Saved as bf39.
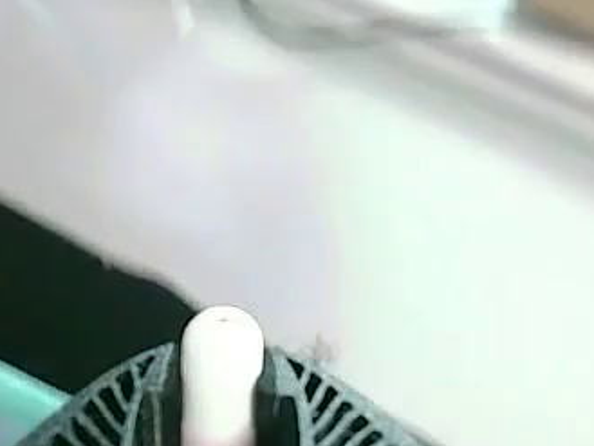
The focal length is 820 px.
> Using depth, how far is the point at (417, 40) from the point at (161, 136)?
Roughly 20.0 cm.
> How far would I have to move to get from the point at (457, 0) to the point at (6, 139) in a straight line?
Best guess: 36.6 cm.
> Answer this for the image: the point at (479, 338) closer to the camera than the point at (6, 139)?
yes
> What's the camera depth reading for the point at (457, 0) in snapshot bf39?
That's 37.3 cm.
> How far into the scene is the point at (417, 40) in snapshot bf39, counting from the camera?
About 38.8 cm from the camera.
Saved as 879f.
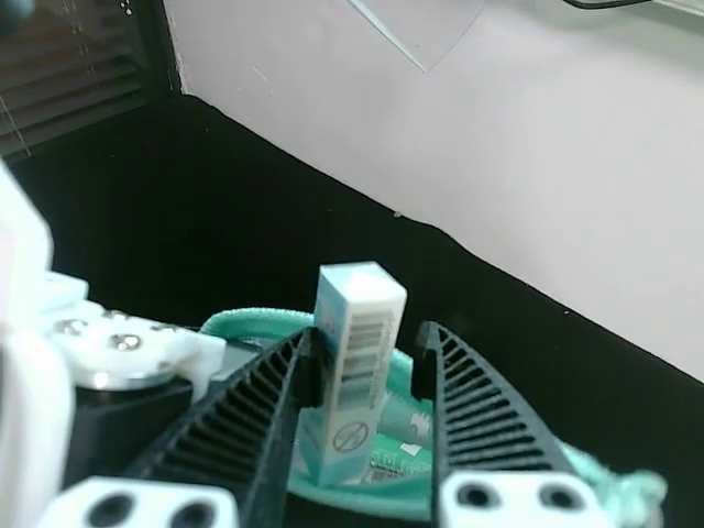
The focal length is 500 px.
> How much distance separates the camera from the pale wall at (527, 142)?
Around 38.9 cm.
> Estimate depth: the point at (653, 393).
Roughly 38.5 cm.
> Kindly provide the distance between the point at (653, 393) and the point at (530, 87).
Approximately 25.1 cm.
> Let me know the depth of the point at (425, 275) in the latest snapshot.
It's about 47.5 cm away.
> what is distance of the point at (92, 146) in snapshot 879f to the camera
It's roughly 62.6 cm from the lens.
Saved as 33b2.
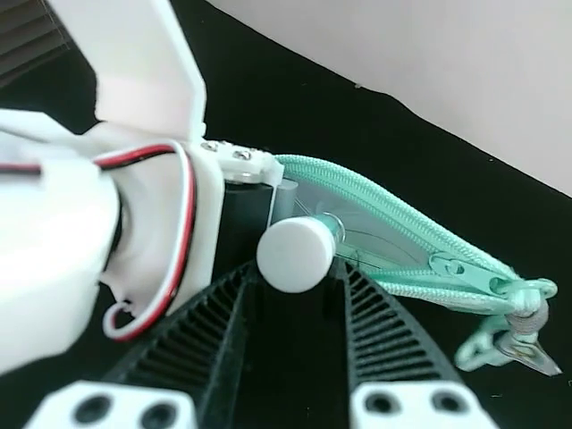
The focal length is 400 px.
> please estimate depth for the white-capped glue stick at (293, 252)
The camera is 12.7 cm from the white-capped glue stick at (293, 252).
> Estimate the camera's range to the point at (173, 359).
9.1 cm or so.
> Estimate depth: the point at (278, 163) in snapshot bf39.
Maybe 49.1 cm.
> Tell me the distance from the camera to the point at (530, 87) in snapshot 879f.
36.1 cm from the camera.
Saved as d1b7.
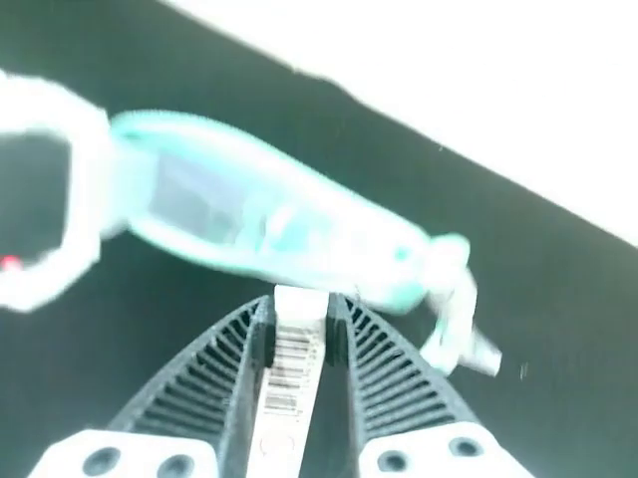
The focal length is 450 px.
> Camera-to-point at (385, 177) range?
It's roughly 43.5 cm from the lens.
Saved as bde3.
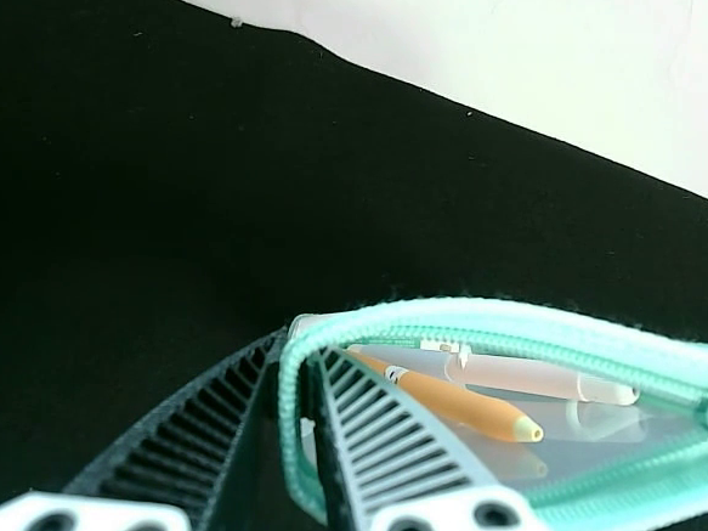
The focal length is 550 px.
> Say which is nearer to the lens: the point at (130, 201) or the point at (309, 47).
the point at (130, 201)
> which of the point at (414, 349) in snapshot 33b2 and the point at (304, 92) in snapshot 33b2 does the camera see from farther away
The farther one is the point at (304, 92) in snapshot 33b2.
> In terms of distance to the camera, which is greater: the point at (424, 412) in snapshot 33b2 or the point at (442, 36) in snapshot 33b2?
The point at (442, 36) in snapshot 33b2 sits farther back.
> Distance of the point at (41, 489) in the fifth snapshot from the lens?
22.2 cm or so.
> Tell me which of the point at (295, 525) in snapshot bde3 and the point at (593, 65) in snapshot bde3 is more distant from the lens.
The point at (593, 65) in snapshot bde3 lies farther out.
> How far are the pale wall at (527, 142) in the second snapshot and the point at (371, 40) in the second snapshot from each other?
My estimate is 16.3 cm.
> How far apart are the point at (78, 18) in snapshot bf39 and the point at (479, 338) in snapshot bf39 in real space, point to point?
They're about 31.2 cm apart.
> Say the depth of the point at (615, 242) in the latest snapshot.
About 31.6 cm.
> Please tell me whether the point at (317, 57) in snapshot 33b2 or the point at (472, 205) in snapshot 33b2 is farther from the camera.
The point at (317, 57) in snapshot 33b2 sits farther back.
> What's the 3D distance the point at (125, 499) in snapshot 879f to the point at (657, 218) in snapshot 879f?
I'd say 38.1 cm.
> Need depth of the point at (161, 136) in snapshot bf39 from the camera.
52.5 cm from the camera.
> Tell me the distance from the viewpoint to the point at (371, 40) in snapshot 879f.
43.7 cm from the camera.
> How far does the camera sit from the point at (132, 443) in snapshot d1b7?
Around 7.4 cm.
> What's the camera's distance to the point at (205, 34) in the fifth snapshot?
Maybe 28.7 cm.
